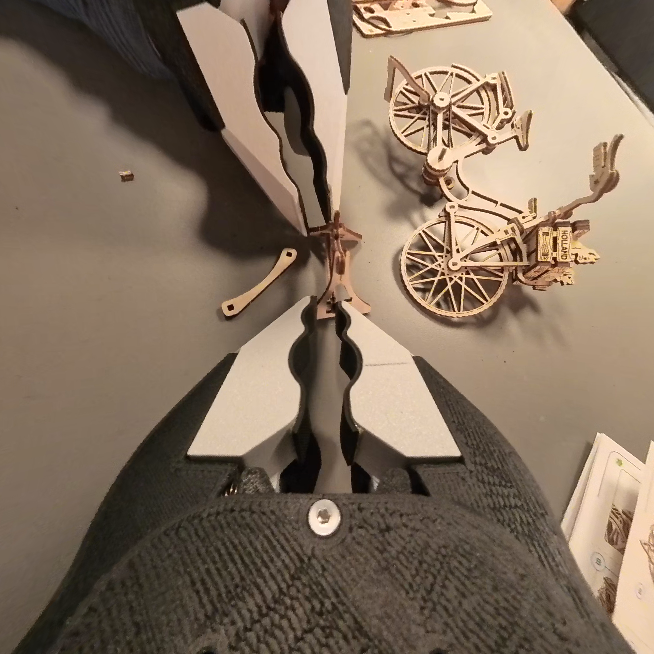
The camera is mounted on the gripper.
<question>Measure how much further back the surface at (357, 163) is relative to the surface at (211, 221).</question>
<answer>34 mm</answer>
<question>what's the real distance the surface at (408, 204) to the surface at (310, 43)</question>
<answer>106 mm</answer>
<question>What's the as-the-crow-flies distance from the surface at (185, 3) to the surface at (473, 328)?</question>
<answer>208 mm</answer>
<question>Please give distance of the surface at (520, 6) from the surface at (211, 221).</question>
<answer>447 mm</answer>
